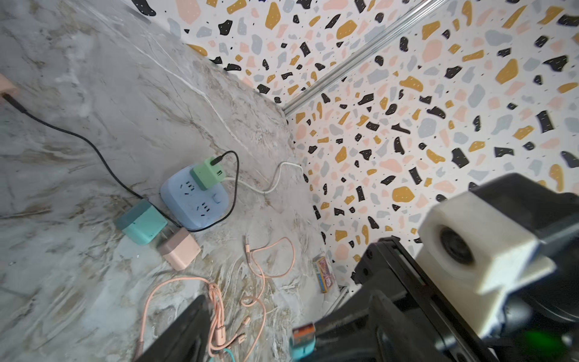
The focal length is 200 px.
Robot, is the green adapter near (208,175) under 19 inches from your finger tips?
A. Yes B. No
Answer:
A. Yes
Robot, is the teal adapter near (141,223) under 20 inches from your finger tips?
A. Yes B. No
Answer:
A. Yes
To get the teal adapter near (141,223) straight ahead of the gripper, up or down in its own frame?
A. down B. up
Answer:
A. down
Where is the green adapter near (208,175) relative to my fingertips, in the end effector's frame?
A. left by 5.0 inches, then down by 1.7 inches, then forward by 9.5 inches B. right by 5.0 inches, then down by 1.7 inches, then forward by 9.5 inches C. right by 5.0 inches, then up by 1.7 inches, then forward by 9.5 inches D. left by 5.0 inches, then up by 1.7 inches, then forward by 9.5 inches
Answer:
A. left by 5.0 inches, then down by 1.7 inches, then forward by 9.5 inches
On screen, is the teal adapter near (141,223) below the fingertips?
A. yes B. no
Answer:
B. no
